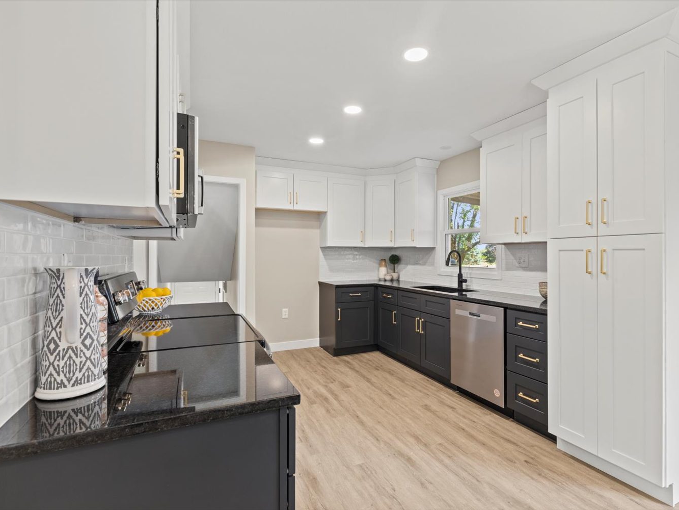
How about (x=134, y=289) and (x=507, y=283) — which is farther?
(x=507, y=283)

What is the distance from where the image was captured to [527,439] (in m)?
2.49

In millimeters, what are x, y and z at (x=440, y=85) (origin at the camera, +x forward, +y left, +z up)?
(2530, -685, 1135)

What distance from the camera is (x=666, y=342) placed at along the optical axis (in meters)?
1.78

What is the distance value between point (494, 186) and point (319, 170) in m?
2.27

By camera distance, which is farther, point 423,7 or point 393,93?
point 393,93

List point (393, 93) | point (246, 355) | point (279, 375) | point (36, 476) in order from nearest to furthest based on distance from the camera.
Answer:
point (36, 476)
point (279, 375)
point (246, 355)
point (393, 93)

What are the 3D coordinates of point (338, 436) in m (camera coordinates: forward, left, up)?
(2.59, 0.00, -1.23)

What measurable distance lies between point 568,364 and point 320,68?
2345mm

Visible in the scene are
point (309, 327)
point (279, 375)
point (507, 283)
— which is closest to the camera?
point (279, 375)

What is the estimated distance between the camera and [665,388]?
1783 mm

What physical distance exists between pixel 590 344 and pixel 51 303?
8.02 feet

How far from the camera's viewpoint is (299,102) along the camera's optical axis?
2864mm

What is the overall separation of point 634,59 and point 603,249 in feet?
3.26

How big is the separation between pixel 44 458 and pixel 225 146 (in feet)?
11.6

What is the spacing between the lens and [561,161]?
2271mm

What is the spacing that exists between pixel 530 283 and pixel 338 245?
235 cm

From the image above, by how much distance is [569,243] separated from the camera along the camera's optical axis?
2220mm

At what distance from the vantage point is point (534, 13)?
1757 mm

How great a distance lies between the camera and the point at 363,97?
2743 millimetres

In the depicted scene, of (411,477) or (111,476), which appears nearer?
(111,476)

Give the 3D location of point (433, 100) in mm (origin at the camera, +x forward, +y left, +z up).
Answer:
(2756, -693, 1131)

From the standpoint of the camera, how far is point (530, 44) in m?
2.02
